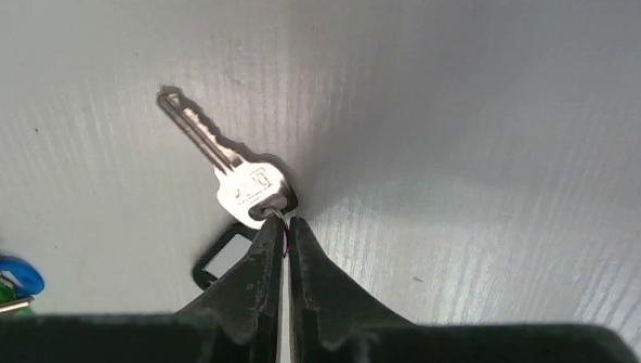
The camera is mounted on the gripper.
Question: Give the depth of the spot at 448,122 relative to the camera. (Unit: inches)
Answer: Approx. 4.8 inches

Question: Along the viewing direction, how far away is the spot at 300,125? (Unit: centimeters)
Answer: Approx. 13.3 centimeters

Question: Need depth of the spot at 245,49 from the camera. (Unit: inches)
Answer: Approx. 4.8 inches

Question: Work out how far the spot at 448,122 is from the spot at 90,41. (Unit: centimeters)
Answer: Approx. 10.4 centimeters

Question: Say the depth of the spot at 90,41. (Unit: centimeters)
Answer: Approx. 13.1 centimeters

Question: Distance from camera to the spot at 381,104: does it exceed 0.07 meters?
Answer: Yep

